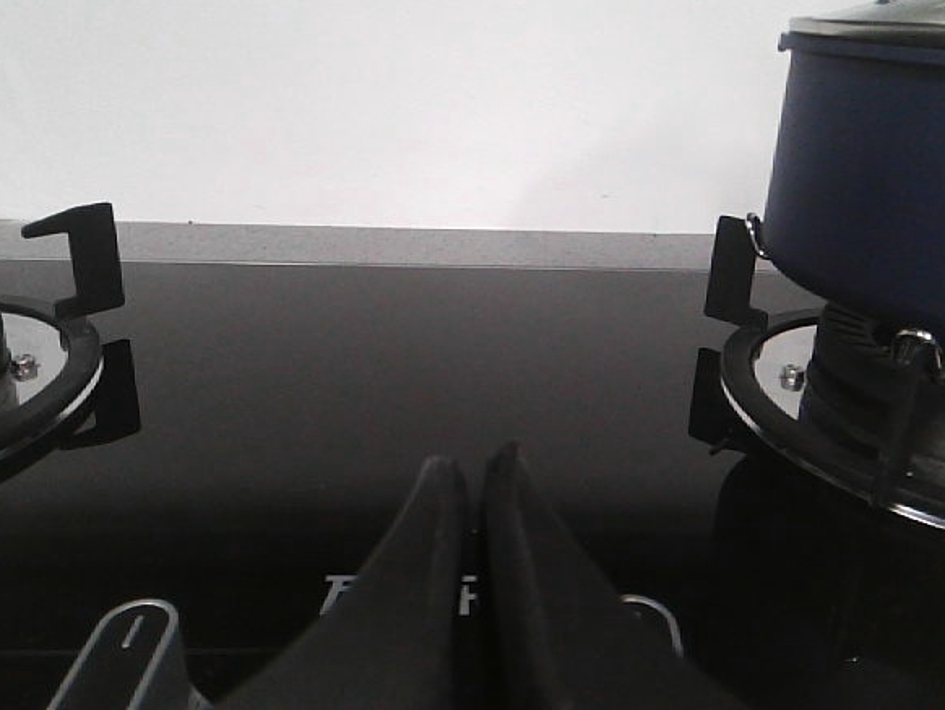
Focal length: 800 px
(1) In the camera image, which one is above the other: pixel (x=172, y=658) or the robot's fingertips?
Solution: The robot's fingertips appear above pixel (x=172, y=658) in the camera image.
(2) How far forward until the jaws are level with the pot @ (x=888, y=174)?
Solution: Something like 5.9in.
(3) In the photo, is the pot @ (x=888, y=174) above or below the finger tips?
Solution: The pot @ (x=888, y=174) appears above the finger tips in the photo.
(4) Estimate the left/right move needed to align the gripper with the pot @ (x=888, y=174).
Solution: 5.2in to the right or so.
